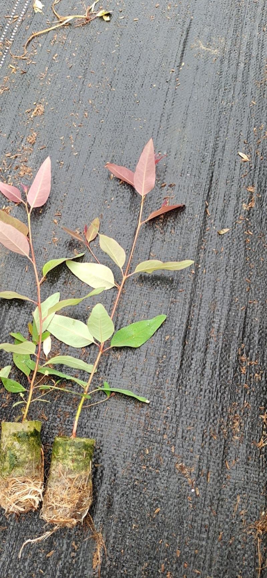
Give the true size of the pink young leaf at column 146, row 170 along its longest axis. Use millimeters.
65 millimeters

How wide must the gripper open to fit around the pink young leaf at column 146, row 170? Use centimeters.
2.2 centimeters

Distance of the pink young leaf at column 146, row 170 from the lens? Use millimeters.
685 millimeters

